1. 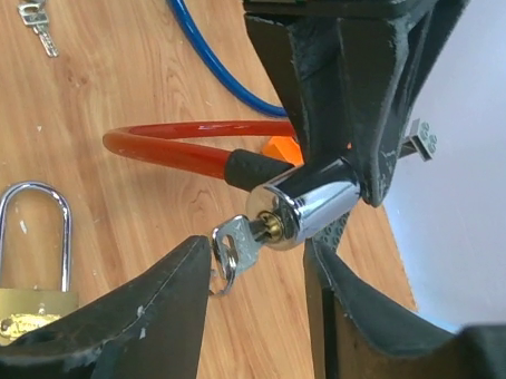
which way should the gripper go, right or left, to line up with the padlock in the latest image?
Left
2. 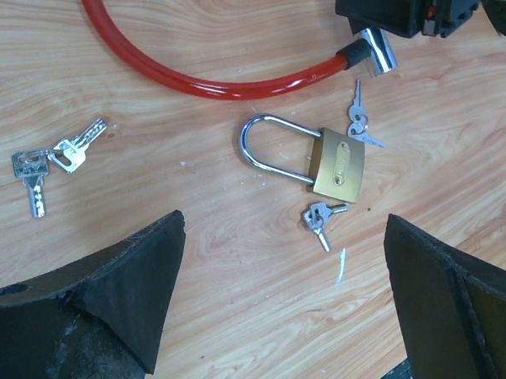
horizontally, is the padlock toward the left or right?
Right
